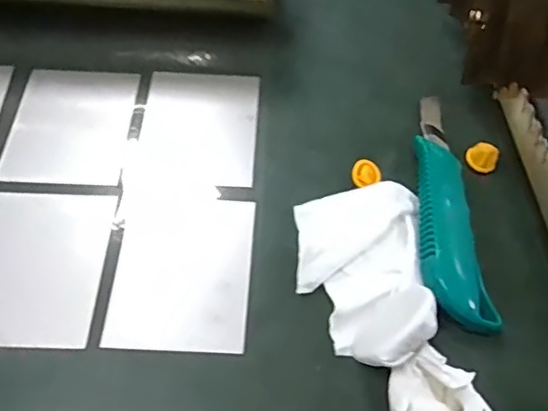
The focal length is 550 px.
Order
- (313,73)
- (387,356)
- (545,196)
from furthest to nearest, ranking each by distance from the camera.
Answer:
(313,73), (545,196), (387,356)

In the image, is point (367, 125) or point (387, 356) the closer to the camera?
point (387, 356)

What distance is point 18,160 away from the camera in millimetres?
378

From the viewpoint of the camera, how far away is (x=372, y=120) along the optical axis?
15.84 inches

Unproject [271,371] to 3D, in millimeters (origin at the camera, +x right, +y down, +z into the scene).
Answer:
(-1, 93, 309)

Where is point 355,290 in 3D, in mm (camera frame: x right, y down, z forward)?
(48, 51, 327)

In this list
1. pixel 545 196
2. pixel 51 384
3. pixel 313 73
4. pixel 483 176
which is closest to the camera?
pixel 51 384

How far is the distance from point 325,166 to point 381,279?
0.091 metres

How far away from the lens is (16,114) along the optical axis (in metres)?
0.396

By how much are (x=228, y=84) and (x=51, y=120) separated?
5.02 inches

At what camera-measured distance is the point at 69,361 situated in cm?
30.7

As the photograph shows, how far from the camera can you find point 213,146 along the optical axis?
0.386 m

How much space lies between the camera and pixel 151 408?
0.298 meters

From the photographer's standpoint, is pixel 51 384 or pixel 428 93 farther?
pixel 428 93

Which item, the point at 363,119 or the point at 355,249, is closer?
the point at 355,249

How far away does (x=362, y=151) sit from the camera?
386mm

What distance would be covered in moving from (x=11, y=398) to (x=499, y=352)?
0.271 meters

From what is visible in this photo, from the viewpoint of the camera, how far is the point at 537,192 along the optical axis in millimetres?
339

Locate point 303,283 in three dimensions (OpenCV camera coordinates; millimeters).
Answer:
(17, 46, 326)

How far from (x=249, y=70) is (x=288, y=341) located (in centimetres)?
20.8

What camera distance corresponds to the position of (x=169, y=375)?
12.03 inches

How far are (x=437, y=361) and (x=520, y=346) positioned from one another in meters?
0.065

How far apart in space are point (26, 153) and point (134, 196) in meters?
0.084
